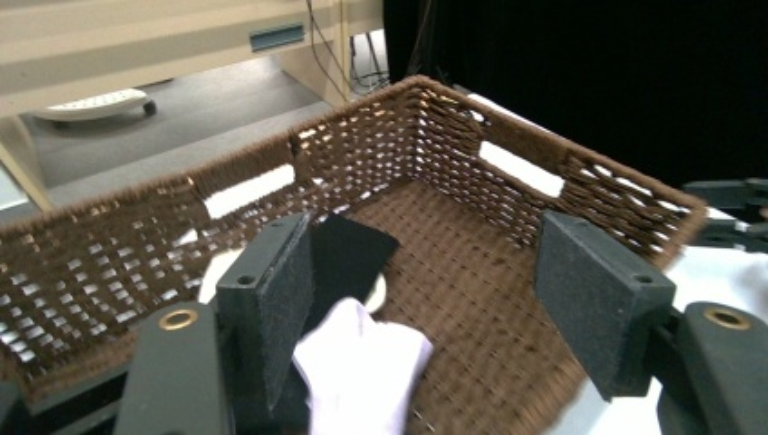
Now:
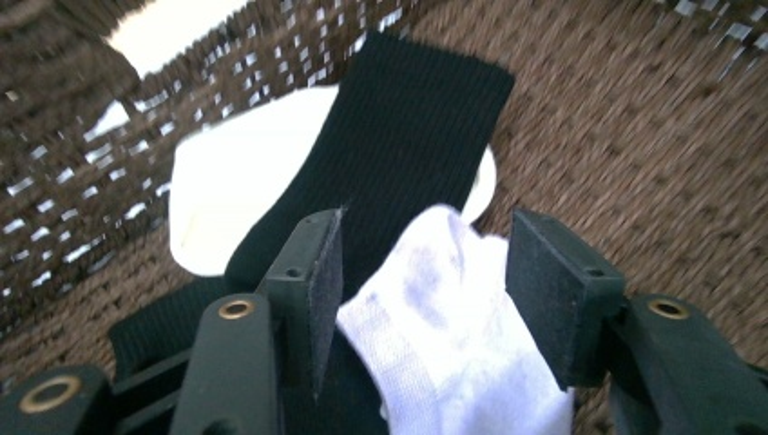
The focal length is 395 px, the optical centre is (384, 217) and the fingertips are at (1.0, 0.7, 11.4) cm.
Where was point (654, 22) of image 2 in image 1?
[480, 226]
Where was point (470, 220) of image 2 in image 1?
[369, 310]
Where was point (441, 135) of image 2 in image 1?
[357, 264]
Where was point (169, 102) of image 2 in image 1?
[219, 234]
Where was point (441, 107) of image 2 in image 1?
[359, 252]
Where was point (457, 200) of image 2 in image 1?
[361, 296]
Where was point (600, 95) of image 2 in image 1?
[450, 259]
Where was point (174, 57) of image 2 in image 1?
[229, 212]
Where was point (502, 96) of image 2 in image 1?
[390, 249]
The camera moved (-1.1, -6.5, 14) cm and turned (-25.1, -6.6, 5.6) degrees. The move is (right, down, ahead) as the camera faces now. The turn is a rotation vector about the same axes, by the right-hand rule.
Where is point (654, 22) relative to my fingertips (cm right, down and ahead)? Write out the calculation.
Match in image 1: (480, 226)
Lens distortion: small
Corrected for the turn = (480, 226) rotated by (25.1, 6.6, -5.6) degrees = (534, 26)
Parallax in x = 534 - 654 = -120 px
Pixels from centre = 534 - 384 = 150 px
Depth = (focal length · move right - pixels from centre · move ahead) / parallax = (395 · (-1.1) - 150 · 14) / (-120) = (-434.5 - 2100) / (-120) = -2534.5 / (-120) = 21.1 cm
Right of the camera ≈ 14.6 cm
Down from the camera ≈ -10.6 cm
From the fingertips = (right, down, depth) - fingertips = (14.6, -10.6, 21.1) - (1.0, 0.7, 11.4) = (13.6, -11.3, 9.7) cm
Between the fingers? no
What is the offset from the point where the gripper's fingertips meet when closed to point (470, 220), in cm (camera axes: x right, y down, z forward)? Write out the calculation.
Match in image 1: (369, 310)
Lens distortion: small
Corrected for the turn = (369, 310) rotated by (25.1, 6.6, -5.6) degrees = (416, 133)
Parallax in y = 133 - 220 = -87 px
Pixels from centre = 133 - 217 = -84 px
Depth = (focal length · move down - pixels from centre · move ahead) / parallax = (395 · (-6.5) - (-84) · 14) / (-87) = (-2567.5 - (-1176)) / (-87) = -1391.5 / (-87) = 16.0 cm
Right of the camera = (x - centre x) · depth / focal length = (470 - 384) · 16.0 / 395 = 3.5 cm
Down from the camera = (y - centre y) · depth / focal length = (220 - 217) · 16.0 / 395 = 0.1 cm
From the fingertips = (right, down, depth) - fingertips = (3.5, 0.1, 16.0) - (1.0, 0.7, 11.4) = (2.5, -0.6, 4.6) cm
Between the fingers? no
